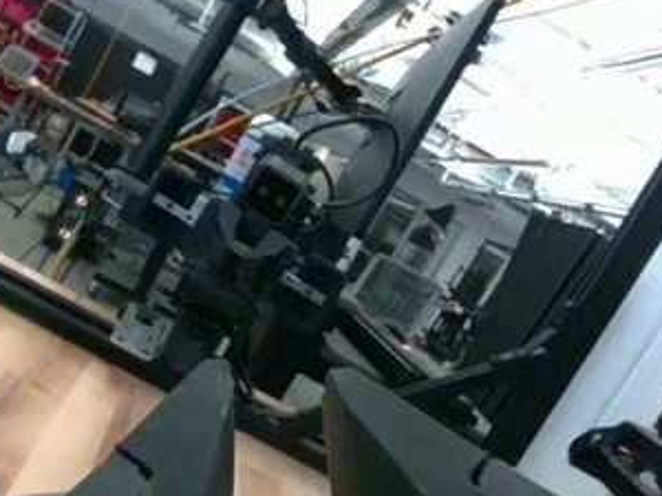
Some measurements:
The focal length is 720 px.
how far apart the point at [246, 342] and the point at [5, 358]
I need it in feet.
1
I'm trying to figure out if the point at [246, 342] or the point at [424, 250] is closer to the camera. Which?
point at [246, 342]
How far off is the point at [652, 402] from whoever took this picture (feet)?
12
